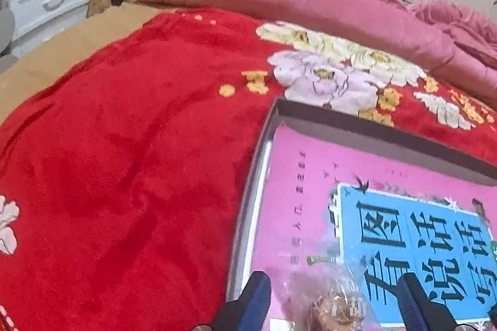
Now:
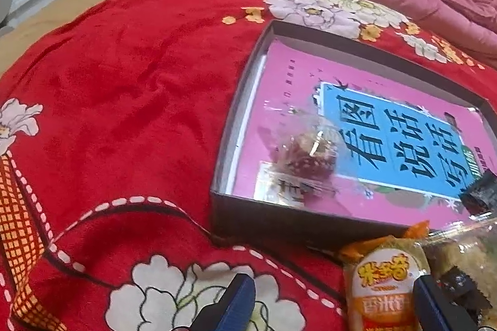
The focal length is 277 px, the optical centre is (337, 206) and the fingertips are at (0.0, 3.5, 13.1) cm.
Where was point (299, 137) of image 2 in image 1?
[318, 307]
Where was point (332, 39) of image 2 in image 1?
[348, 120]
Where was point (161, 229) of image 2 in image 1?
out of view
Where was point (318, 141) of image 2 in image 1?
[339, 302]
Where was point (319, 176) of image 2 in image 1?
out of view
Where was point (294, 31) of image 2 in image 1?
[304, 112]
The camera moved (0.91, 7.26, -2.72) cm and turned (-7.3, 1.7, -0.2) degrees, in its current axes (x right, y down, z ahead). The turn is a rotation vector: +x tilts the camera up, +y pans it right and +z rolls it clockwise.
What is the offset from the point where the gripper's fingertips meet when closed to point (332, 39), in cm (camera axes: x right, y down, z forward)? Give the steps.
In image 1: (348, 120)
Lens distortion: too large to triangulate
Estimated depth: about 26.3 cm
Right of the camera: about -0.5 cm
Down from the camera: about -18.4 cm
Offset = (right, down, depth) - fingertips = (-0.5, -18.4, 26.3) - (0.0, 3.5, 13.1) = (-0.5, -21.9, 13.2) cm
Between the fingers? no
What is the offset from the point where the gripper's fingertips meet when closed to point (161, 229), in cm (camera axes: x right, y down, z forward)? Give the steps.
In image 1: out of view, so can't triangulate
Estimated depth: about 11.1 cm
Right of the camera: about -8.3 cm
Down from the camera: about 1.1 cm
Offset = (right, down, depth) - fingertips = (-8.3, 1.1, 11.1) - (0.0, 3.5, 13.1) = (-8.3, -2.4, -2.0) cm
Between the fingers? no
